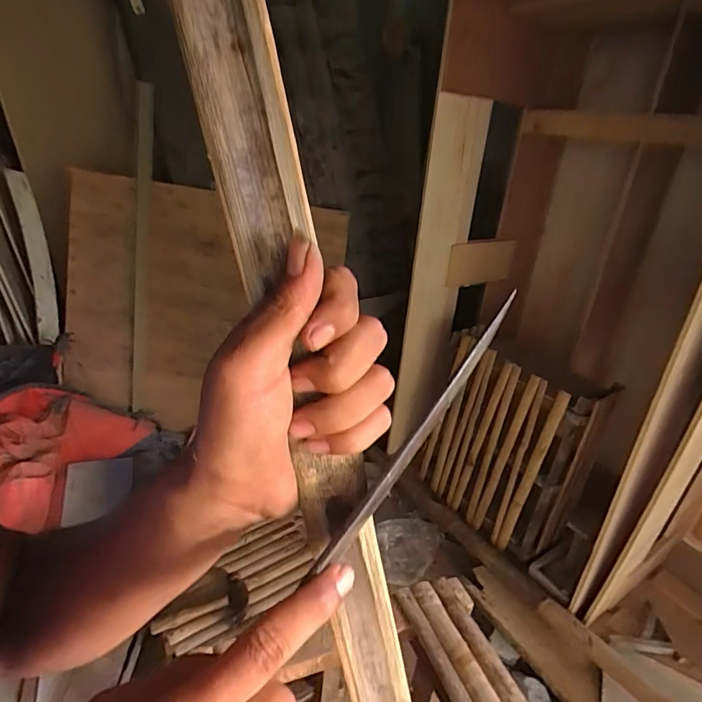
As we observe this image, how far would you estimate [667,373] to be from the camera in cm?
112.1

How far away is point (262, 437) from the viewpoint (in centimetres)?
19.1

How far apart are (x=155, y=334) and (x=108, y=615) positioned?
189.4 cm

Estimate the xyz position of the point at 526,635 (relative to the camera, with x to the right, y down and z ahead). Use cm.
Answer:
(52.2, 84.8, 139.3)

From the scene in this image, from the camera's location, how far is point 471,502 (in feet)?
5.70

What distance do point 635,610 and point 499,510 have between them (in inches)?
20.08

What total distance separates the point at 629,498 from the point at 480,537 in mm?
537

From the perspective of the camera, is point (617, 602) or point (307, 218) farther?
point (617, 602)

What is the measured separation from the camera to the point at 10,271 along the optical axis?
180.8cm

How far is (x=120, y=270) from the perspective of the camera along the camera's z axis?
6.539 ft

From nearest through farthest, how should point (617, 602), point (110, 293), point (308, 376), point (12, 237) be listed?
point (308, 376) < point (617, 602) < point (12, 237) < point (110, 293)

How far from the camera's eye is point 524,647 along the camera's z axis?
4.497ft

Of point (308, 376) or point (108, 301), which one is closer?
point (308, 376)

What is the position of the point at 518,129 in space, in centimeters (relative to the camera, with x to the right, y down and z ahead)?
(64.6, -85.2, 179.9)

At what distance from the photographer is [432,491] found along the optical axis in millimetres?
1870

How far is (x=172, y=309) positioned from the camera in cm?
205.3

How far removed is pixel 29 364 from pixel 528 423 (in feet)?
6.16

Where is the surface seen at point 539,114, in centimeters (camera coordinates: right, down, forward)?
(73.9, -93.1, 183.6)

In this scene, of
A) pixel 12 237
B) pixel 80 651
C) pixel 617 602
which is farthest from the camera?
pixel 12 237

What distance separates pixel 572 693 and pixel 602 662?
12.0 centimetres

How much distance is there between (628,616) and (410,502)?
2.590 ft

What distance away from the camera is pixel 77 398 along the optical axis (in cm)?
192.0
